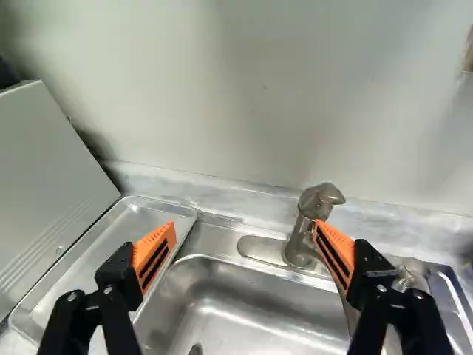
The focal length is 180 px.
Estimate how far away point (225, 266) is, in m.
0.393
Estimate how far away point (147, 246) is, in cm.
13.5
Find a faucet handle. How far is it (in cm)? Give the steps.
Location: (318, 200)
Edge pixels: (308, 188), (330, 212)
Size in pixels = √((330 - 308)² + (212 - 188)²) = 33 px
Real size ≈ 4.6 cm
Distance = focal length × real size / size in pixels = 180 × 4.6 / 33 = 25.1 cm
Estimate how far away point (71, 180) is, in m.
0.367
